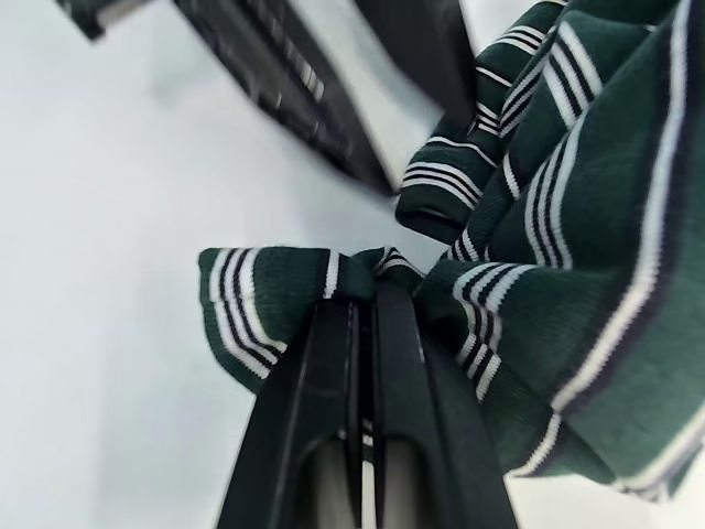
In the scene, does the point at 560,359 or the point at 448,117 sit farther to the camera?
the point at 448,117

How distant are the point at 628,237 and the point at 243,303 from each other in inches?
3.02

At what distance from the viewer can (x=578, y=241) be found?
63mm

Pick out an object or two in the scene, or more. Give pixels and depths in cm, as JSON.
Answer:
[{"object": "T-shirt", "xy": [573, 220], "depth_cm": 6.5}]

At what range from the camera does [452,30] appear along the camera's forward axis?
93 millimetres

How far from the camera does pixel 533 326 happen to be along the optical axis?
0.06 m

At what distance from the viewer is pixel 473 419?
0.05 meters

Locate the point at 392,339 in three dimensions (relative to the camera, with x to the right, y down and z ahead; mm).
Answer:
(8, 11, 64)

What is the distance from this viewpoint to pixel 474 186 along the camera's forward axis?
0.377 feet

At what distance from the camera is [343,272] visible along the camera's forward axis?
7.9cm

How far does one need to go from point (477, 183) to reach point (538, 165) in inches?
1.04

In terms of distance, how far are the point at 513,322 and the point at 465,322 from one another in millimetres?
12

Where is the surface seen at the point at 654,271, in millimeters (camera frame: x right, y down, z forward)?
(46, -1, 51)

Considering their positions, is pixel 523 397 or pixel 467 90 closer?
pixel 523 397

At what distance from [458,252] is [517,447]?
5.8 cm

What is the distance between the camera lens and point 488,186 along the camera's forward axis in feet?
0.36

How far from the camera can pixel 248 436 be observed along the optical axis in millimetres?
54
